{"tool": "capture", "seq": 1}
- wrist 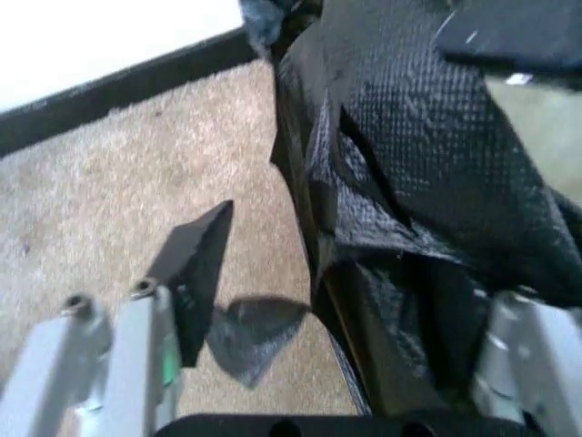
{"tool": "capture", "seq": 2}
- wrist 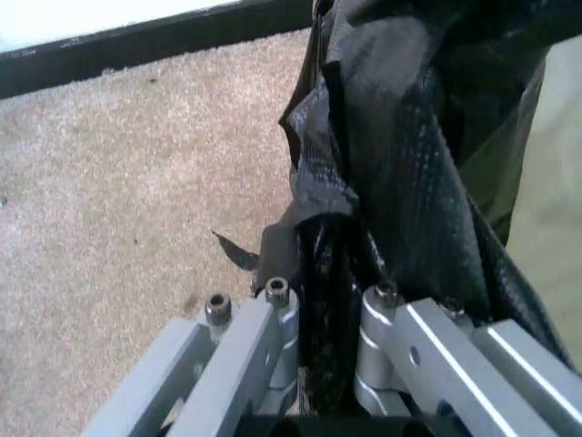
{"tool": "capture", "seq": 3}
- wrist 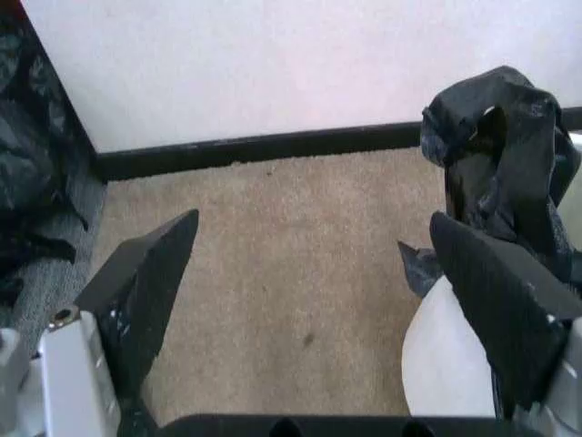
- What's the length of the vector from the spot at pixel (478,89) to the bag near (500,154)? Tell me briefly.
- ~6.7 cm
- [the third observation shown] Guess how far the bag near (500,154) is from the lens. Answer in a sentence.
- That's 27.8 cm.
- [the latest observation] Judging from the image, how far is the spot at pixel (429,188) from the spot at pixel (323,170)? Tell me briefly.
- 23.5 cm
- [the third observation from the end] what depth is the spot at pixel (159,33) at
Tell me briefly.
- 43.8 cm or so.
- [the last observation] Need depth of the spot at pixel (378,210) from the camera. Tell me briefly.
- Maybe 61.2 cm.
